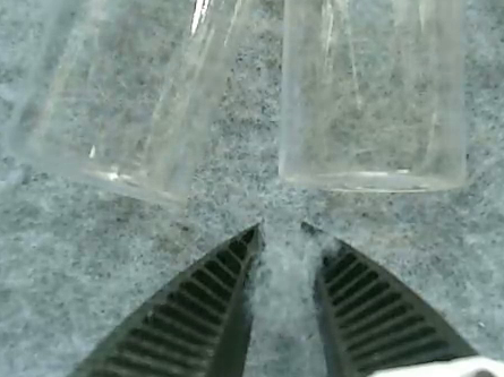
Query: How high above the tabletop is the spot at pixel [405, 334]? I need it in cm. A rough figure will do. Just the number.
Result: 4
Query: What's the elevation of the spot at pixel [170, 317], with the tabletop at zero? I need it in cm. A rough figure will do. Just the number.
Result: 4
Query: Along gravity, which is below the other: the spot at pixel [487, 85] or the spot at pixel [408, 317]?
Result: spot at pixel [487, 85]
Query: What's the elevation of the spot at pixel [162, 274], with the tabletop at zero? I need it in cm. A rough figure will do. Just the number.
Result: 0
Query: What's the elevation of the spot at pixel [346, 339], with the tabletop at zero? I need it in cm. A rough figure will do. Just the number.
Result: 4
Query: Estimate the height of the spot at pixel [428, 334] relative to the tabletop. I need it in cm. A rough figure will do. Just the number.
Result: 4
